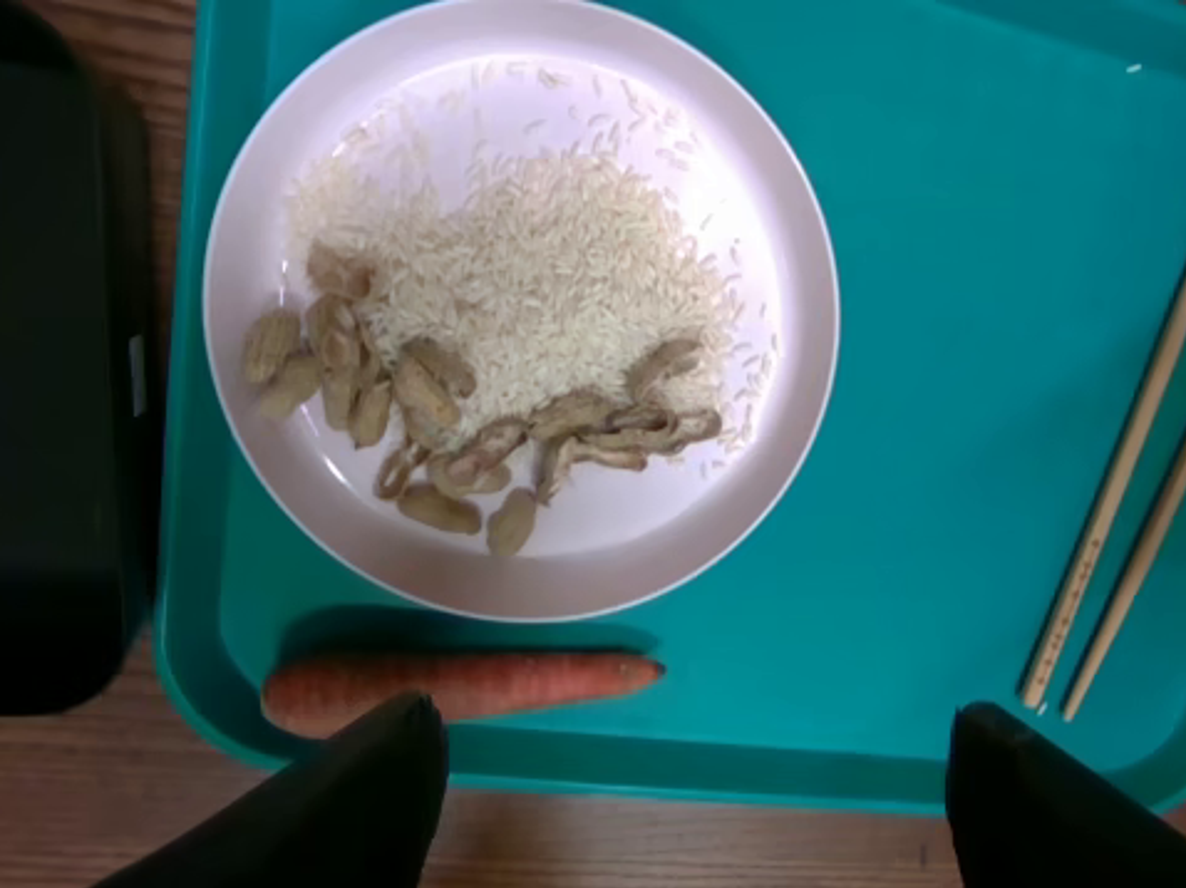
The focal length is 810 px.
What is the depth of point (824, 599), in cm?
30.1
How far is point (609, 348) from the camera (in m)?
0.249
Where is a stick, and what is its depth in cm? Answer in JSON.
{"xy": [1097, 529], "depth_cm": 30.9}
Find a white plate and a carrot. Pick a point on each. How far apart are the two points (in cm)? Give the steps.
White plate: pixel (485, 75), depth ≈ 23.3 cm
Carrot: pixel (326, 690), depth ≈ 25.4 cm
Difference in the image plane ≈ 19.3 cm
Depth difference = 25.4 - 23.3 = 2.1 cm
Straight-line distance = √(difference in the image plane² + depth difference²) = √(19.3² + 2.1²) = 19.4 cm
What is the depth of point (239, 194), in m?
0.219
